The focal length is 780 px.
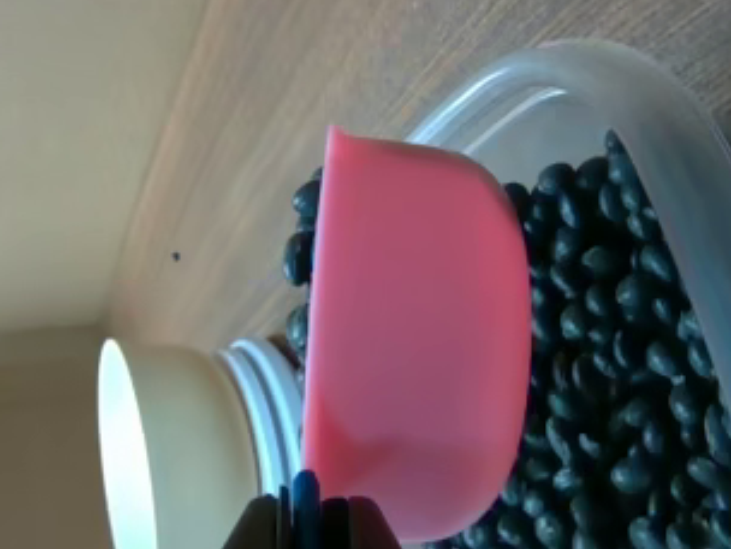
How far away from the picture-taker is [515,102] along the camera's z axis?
162 millimetres

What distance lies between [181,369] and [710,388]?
1.048 ft

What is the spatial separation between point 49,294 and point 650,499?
1019 mm

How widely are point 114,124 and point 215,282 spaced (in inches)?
7.86

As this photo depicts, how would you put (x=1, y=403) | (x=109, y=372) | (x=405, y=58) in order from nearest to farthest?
(x=405, y=58), (x=109, y=372), (x=1, y=403)

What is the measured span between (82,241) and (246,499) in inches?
23.78

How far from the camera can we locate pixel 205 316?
0.649m

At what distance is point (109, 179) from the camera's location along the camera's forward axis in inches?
31.36

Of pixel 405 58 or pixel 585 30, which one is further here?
pixel 405 58

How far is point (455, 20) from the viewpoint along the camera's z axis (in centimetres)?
29.3

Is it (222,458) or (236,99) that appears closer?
(222,458)

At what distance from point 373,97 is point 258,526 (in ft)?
0.962

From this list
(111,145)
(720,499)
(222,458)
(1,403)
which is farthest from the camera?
(1,403)

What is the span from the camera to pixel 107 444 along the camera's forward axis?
0.520 metres

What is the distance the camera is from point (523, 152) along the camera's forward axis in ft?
0.605

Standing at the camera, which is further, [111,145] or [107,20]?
[111,145]

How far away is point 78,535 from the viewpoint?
1113 millimetres

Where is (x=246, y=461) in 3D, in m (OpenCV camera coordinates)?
(-0.064, 0.099, 0.418)

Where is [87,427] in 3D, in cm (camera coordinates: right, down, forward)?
(-42.2, 23.1, 116.4)

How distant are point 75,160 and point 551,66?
683 mm

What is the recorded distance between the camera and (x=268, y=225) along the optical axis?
494 mm

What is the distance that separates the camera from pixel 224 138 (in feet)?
1.823

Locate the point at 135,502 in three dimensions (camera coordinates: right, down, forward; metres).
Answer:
(-0.155, 0.152, 0.519)
